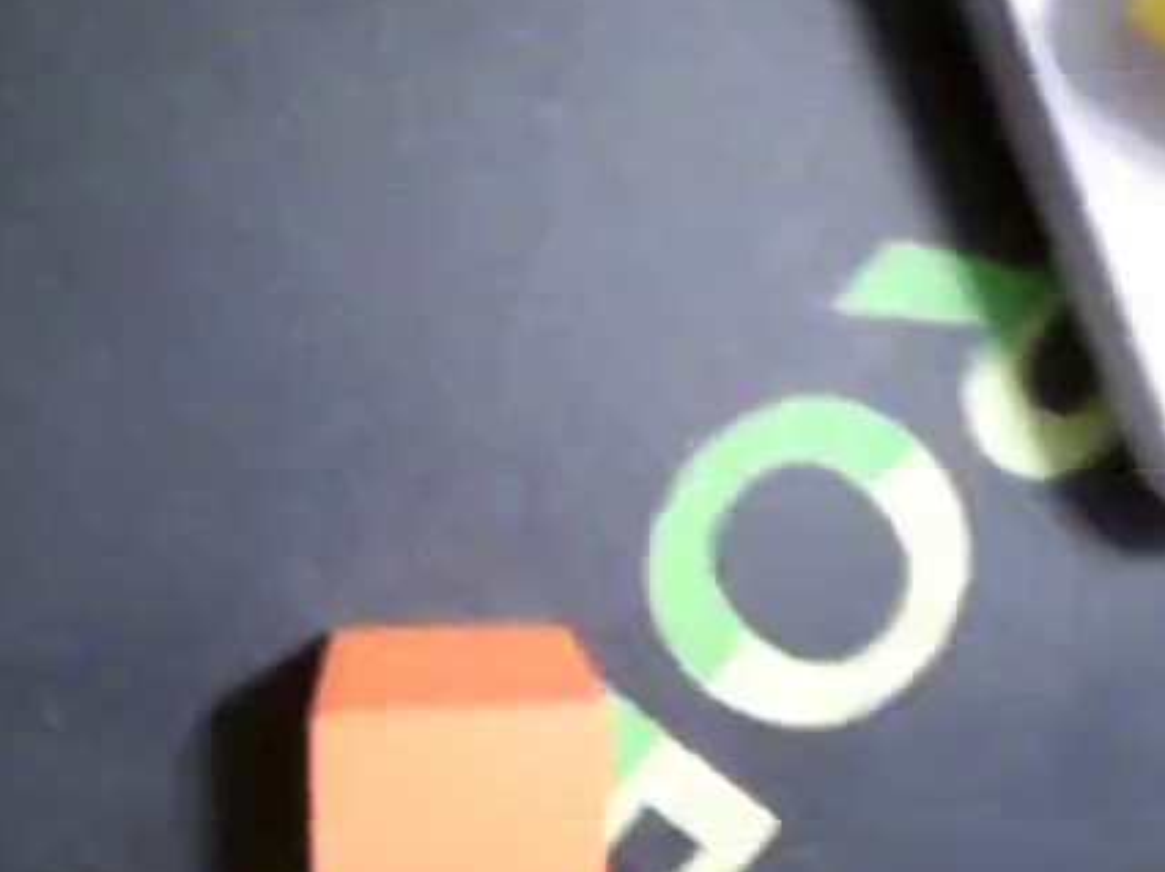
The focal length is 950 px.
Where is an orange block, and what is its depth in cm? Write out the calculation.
Pixel: (459, 736)
Endpoints: (311, 802), (607, 802)
Size in the image = 607 - 311 = 296 px
Real size ≈ 2.8 cm
Depth = focal length * real size / size in the image = 950 * 2.8 / 296 = 9.0 cm
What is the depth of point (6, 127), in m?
0.090
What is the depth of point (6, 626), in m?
0.100
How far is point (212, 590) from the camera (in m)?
0.105
